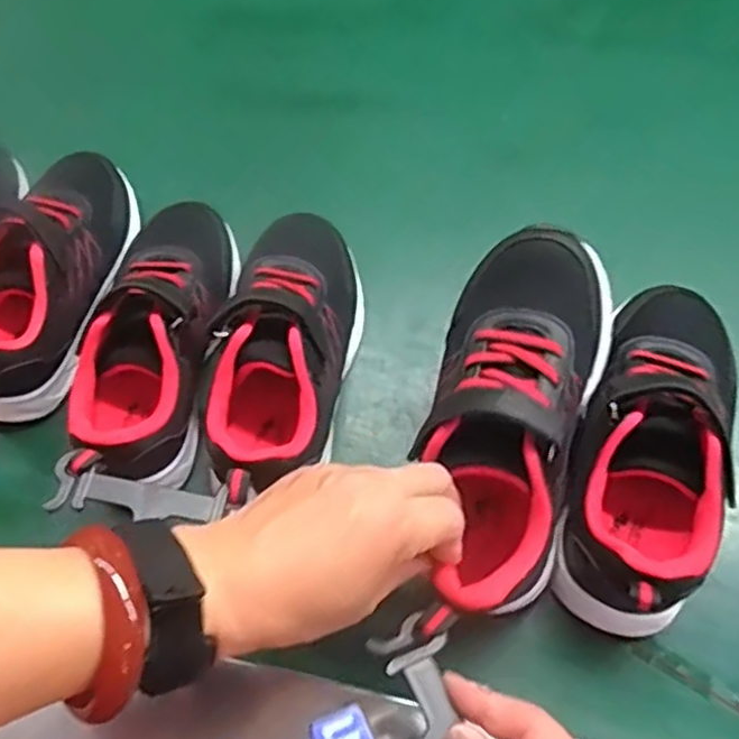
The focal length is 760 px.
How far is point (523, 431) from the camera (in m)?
0.34
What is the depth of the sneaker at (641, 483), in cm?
39.2
